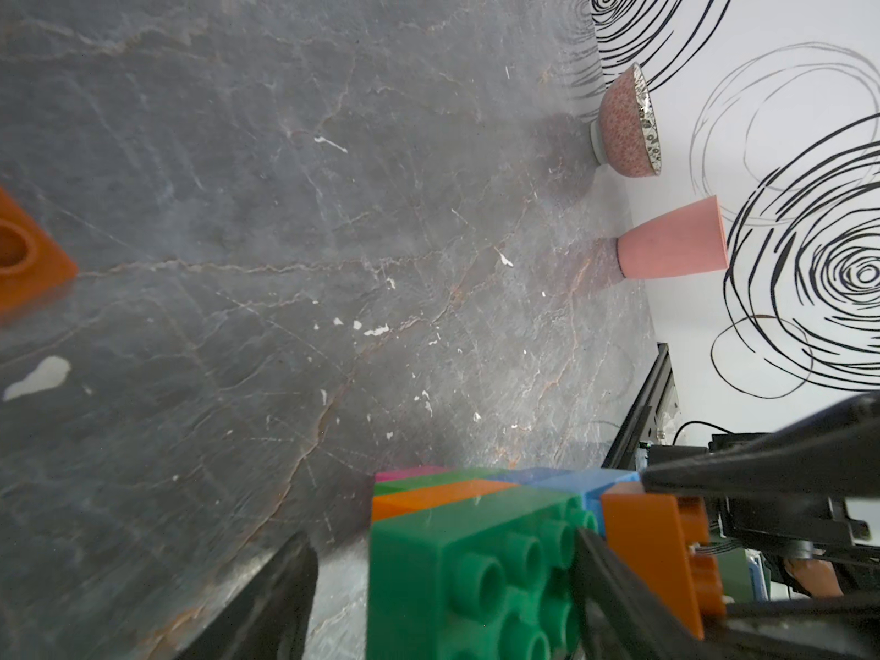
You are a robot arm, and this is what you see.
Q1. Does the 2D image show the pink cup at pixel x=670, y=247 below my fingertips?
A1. no

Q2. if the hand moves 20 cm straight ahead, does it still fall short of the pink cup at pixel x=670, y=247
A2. yes

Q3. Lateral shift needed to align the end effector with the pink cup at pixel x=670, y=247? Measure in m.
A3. 0.264 m right

